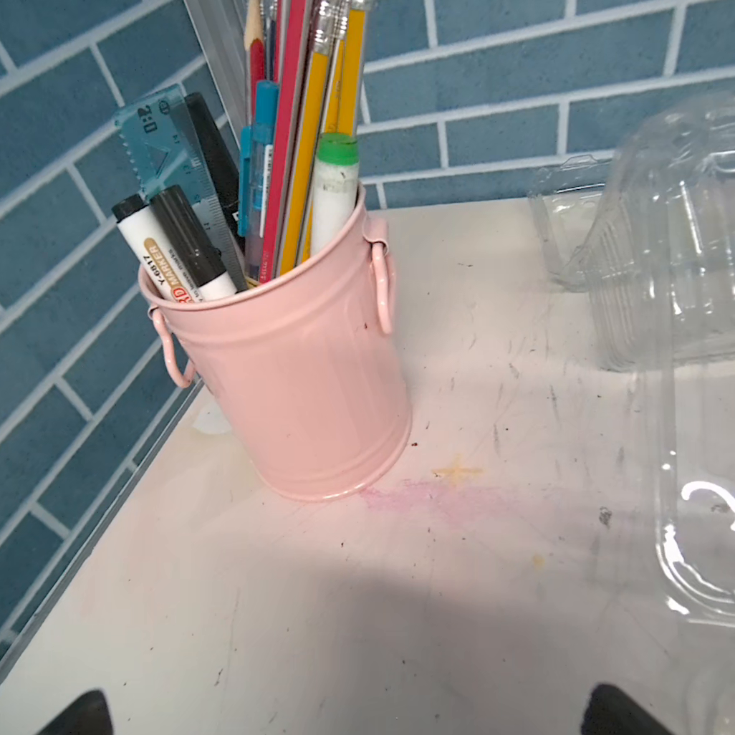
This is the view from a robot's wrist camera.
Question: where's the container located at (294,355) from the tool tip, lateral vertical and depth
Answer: Along the gripper's own axes, the container located at (294,355) is offset from the fingertips by 0.021 meters left, 0.024 meters up and 0.114 meters forward.

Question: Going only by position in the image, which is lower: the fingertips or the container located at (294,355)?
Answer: In the image, the fingertips appear lower than the container located at (294,355).

